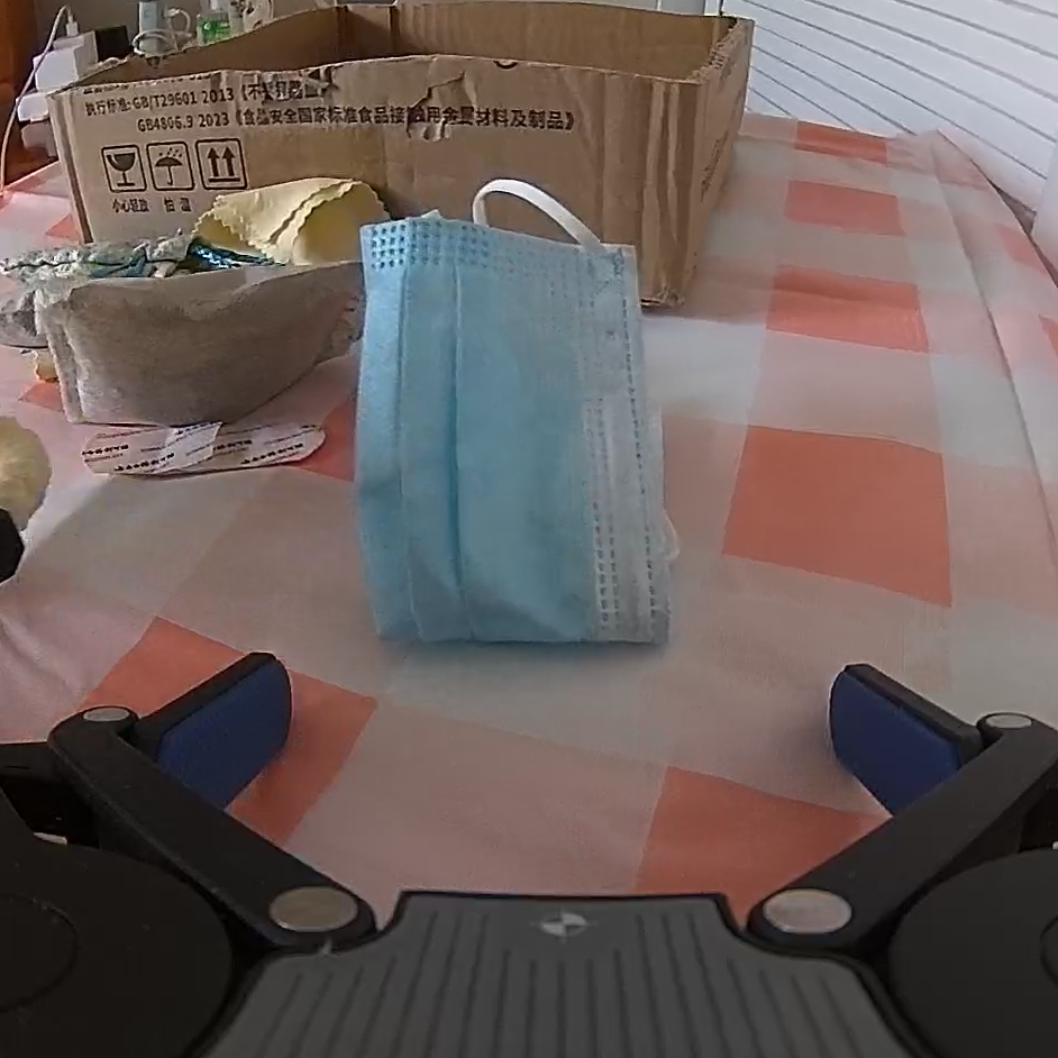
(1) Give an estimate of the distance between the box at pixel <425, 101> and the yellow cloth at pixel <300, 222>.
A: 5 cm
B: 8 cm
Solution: A
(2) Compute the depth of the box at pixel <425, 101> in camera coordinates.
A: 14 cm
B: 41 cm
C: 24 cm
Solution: C
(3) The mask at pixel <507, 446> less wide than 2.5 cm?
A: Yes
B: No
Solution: B
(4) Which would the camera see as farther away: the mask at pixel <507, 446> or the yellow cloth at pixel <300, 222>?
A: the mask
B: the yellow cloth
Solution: B
